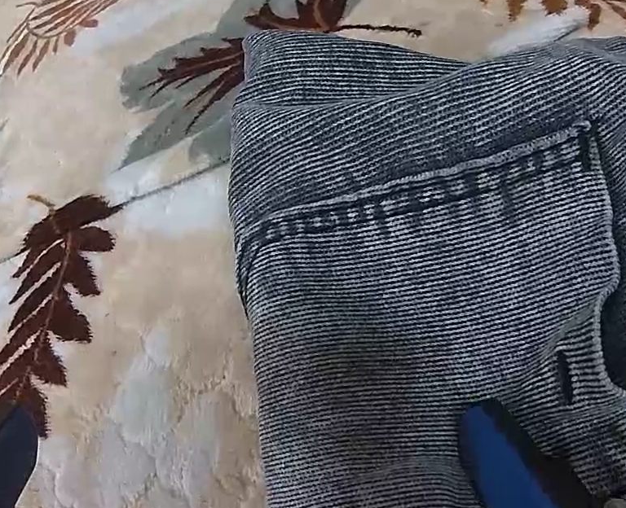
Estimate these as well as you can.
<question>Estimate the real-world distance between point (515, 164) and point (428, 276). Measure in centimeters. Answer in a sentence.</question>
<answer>distance from point (515, 164) to point (428, 276) is roughly 3.1 cm</answer>
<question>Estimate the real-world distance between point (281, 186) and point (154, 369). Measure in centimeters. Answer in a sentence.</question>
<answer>distance from point (281, 186) to point (154, 369) is roughly 8.3 cm</answer>
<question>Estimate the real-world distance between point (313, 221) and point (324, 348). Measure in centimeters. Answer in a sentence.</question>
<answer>distance from point (313, 221) to point (324, 348) is roughly 3.0 cm</answer>
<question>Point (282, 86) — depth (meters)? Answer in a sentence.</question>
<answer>The distance from the camera to point (282, 86) is 0.137 m.</answer>
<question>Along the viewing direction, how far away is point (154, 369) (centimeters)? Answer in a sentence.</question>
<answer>Point (154, 369) sits 16.2 cm from the camera.</answer>
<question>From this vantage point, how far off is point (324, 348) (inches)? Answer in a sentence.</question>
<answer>The depth of point (324, 348) is 4.4 in.</answer>
